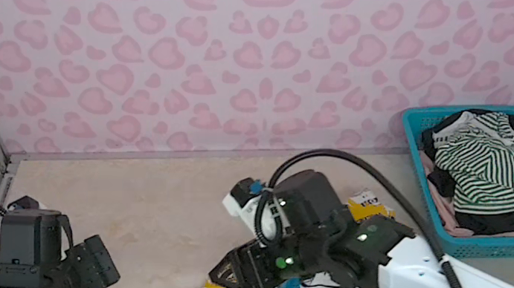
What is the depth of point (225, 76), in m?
1.119
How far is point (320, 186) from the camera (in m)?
0.648
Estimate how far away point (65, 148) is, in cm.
126.5
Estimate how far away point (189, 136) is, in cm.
123.6
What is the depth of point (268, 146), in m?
1.259
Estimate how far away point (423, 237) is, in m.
0.591
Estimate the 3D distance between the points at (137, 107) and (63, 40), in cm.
19.9
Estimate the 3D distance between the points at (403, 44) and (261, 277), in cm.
60.6
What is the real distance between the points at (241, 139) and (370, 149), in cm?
29.6
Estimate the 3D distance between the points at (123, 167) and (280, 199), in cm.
63.9
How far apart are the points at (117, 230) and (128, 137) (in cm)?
24.6
